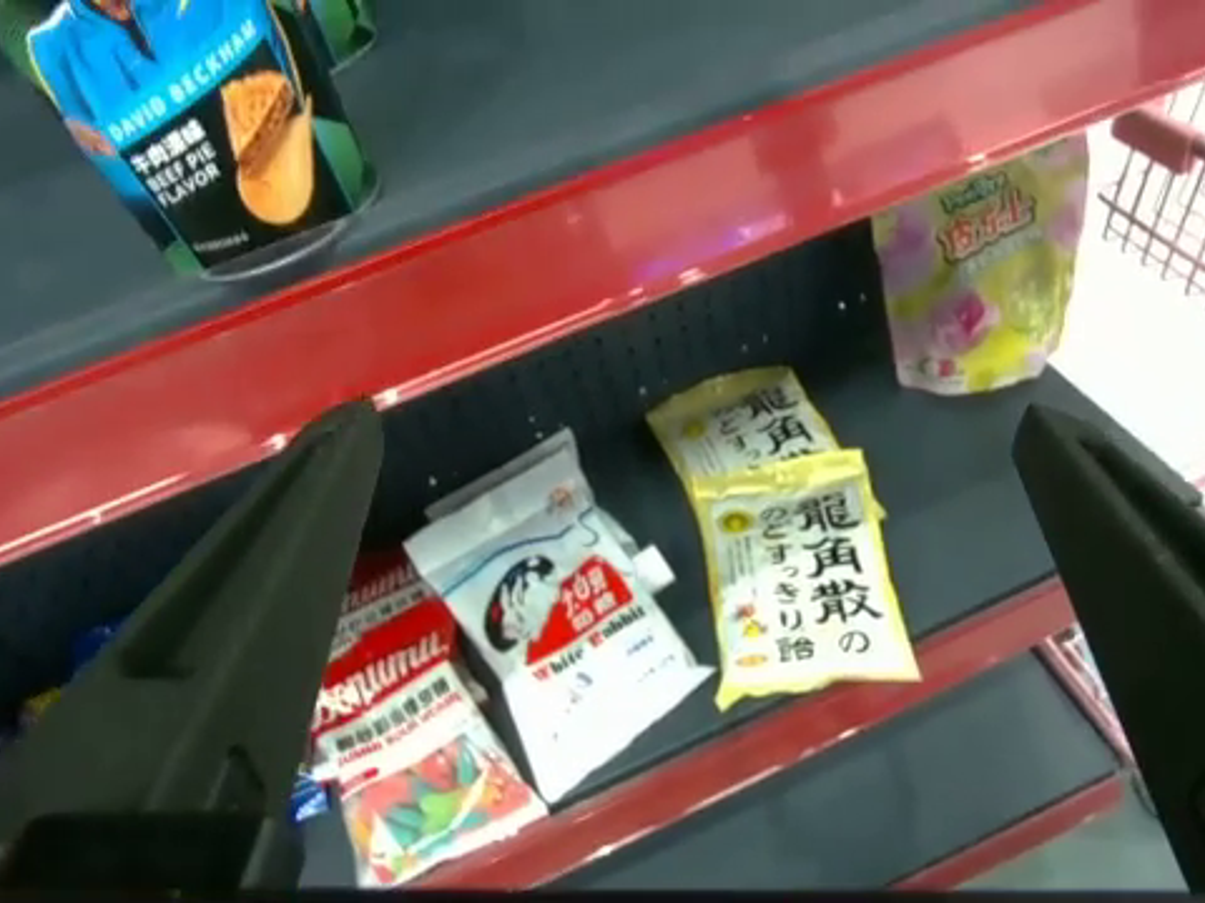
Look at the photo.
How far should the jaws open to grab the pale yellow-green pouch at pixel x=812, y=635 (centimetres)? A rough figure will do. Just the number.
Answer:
12
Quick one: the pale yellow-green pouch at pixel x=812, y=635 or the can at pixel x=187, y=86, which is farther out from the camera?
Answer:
pale yellow-green pouch
